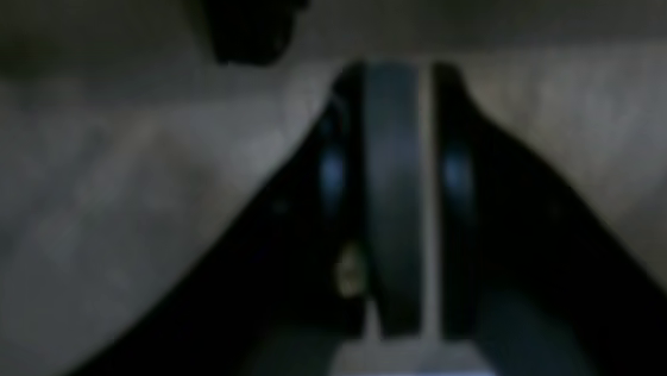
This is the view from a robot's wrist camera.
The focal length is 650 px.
**Question:** depth of the surface at (144,68)
**Answer:** 30.5 inches

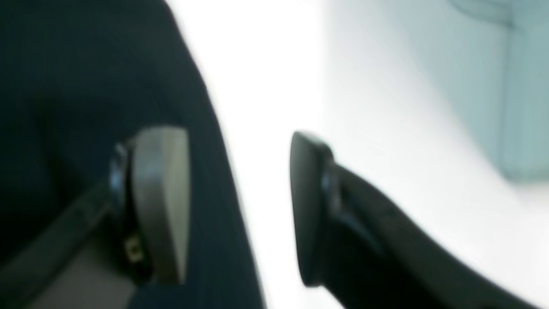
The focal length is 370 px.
**Question:** depth of the surface at (458,301)
**Answer:** 2.3 inches

